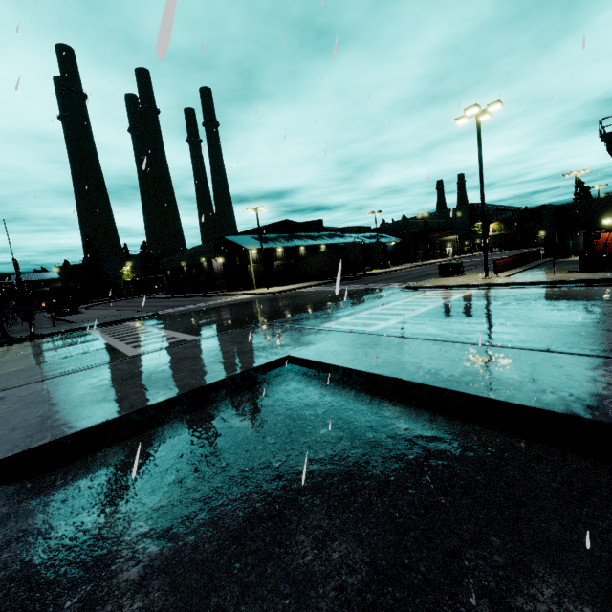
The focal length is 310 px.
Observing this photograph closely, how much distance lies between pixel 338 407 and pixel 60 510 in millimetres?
4204

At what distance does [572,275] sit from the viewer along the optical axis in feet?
52.1

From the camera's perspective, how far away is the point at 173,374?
767 cm

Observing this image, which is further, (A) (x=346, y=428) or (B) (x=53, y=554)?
(A) (x=346, y=428)

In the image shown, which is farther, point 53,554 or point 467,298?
point 467,298

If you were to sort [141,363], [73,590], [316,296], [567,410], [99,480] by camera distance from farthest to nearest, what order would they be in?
[316,296] > [141,363] > [99,480] > [567,410] > [73,590]

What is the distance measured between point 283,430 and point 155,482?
1989 millimetres

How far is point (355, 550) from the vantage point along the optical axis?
9.51ft

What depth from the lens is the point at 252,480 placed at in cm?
406

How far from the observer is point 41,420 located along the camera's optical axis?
5.82 m

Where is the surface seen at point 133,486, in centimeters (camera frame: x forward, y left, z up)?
(426, 240, -251)

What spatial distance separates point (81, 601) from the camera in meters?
2.62

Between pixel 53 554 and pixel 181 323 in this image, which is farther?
pixel 181 323

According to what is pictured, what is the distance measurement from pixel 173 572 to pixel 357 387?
4.43 m

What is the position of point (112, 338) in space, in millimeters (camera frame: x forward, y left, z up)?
(16750, 10600, -1754)

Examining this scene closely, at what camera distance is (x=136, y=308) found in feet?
128

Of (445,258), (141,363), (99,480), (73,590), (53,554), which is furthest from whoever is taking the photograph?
(445,258)

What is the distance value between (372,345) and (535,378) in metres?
3.60

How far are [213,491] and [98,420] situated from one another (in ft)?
9.82

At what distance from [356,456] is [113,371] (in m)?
7.59

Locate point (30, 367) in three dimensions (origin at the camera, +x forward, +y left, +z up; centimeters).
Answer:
(1189, 1072, -240)

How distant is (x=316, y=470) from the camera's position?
13.4 feet

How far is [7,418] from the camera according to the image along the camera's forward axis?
6.15 meters
